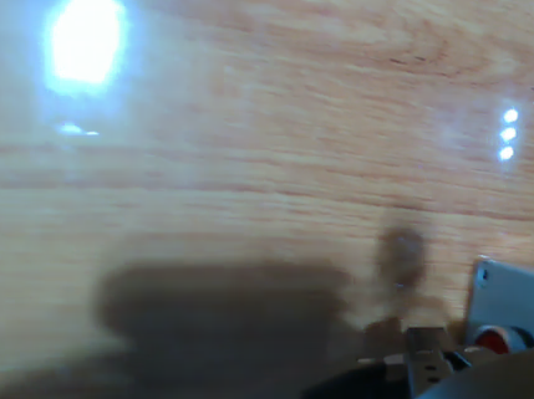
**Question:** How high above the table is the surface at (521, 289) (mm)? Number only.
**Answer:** 36

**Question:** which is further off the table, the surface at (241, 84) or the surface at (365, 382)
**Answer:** surface at (365, 382)

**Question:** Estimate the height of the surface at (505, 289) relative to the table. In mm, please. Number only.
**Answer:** 27

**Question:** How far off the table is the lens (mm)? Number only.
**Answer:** 222

